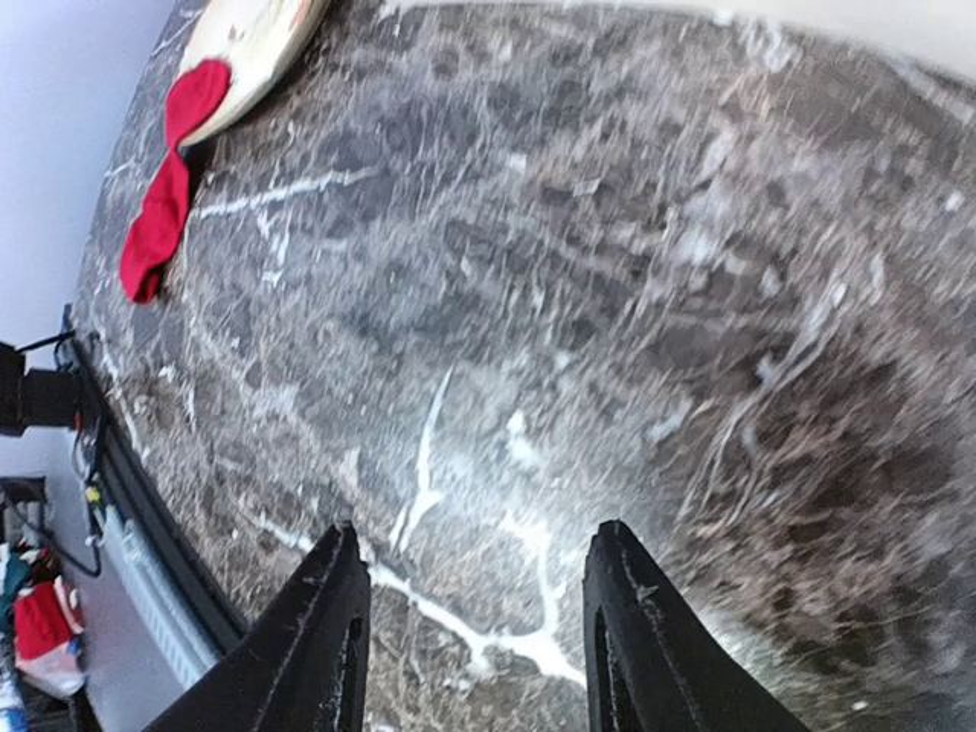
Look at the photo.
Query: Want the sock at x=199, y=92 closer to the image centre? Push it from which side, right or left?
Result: left
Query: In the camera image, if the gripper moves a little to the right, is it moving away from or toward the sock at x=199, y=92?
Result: away from
